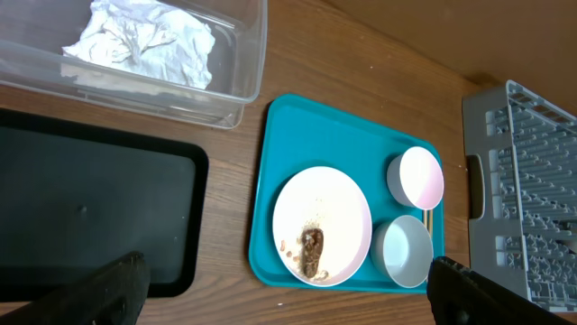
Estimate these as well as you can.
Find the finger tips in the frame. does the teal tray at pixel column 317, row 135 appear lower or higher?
higher
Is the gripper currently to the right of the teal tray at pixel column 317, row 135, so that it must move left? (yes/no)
no
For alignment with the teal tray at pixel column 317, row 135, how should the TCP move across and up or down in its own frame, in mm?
49 right and 113 down
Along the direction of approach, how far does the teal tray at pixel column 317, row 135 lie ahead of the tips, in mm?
416
